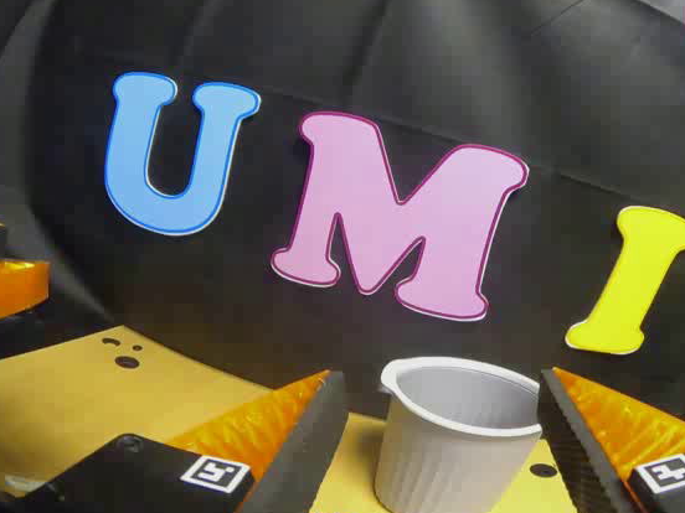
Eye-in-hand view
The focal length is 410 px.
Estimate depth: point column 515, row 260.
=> 599 mm.
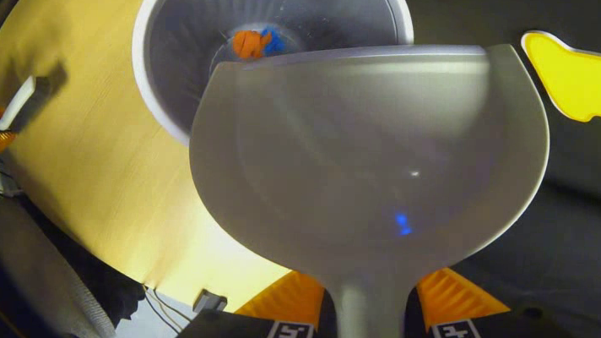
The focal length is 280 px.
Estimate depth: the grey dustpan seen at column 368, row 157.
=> 168 mm.
